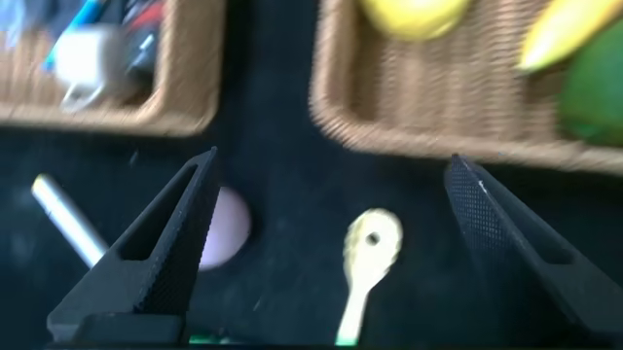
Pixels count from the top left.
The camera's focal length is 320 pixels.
Operator: Figure out whether pixel [150, 135] or pixel [552, 63] is nearer the camera.
Robot: pixel [552, 63]
Operator: For my depth test, please say which of pixel [214, 182] and pixel [562, 263] is the farther object.
Robot: pixel [214, 182]
Operator: Of pixel [118, 312] and pixel [320, 297], which sits deeper in the scene?
Robot: pixel [320, 297]
Operator: How far from the camera would you say pixel [219, 273] is? (Unit: cm)
Robot: 27.7
